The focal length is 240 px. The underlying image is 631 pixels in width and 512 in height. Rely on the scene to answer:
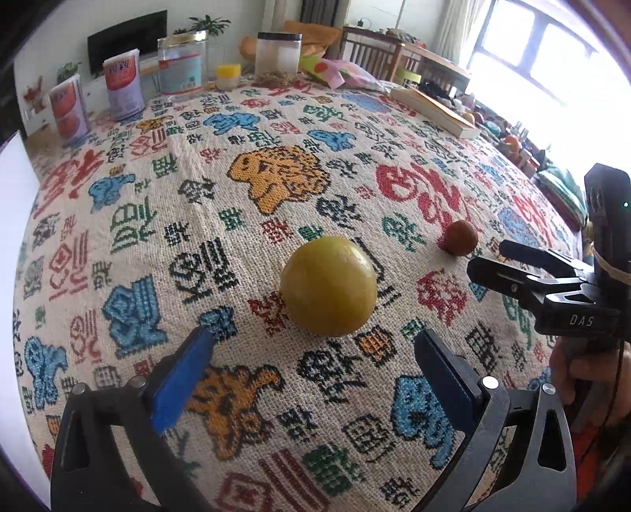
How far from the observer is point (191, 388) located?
0.269 ft

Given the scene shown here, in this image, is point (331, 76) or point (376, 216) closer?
point (376, 216)

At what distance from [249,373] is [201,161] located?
0.20m

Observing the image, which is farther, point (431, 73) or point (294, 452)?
point (431, 73)

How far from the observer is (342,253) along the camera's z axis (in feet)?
0.38

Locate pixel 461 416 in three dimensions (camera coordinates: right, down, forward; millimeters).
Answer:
(53, 55, 61)

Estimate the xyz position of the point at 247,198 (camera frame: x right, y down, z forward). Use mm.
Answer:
(-53, -51, 190)

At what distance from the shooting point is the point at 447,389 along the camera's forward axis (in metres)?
0.07

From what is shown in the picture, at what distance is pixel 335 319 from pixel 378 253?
85 millimetres

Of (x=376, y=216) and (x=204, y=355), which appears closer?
(x=204, y=355)

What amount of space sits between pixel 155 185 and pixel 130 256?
0.271ft

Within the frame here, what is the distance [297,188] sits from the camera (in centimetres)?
20.5

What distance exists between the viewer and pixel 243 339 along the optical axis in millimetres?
127

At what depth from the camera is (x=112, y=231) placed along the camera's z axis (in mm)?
150

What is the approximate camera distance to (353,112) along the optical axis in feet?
1.12

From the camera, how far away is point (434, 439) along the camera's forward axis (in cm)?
10.5

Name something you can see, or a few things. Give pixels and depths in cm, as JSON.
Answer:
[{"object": "yellow fruit", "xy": [328, 286], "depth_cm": 10.9}, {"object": "brown fruit", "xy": [460, 239], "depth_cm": 17.7}]

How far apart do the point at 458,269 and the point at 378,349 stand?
11.0 centimetres
